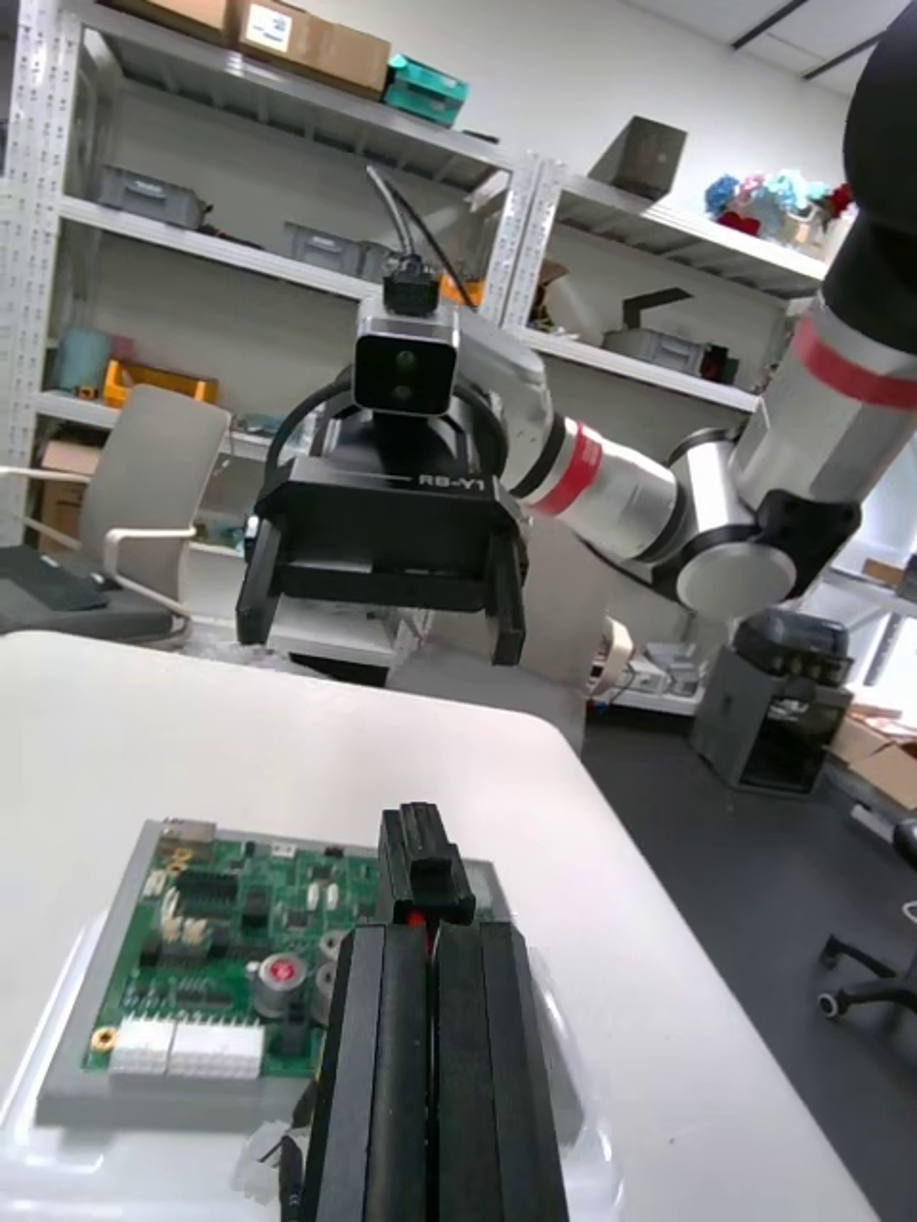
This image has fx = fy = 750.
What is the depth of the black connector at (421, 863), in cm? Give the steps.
Actual span ~ 1.3 cm
Endpoints: (381, 863), (461, 863)
Apparent span = 461 - 381 = 80 px
Depth = focal length * actual span / apparent span = 750 * 1.3 / 80 = 12.2 cm
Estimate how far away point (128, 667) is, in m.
0.89
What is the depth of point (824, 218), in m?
2.60
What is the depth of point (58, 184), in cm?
211.3
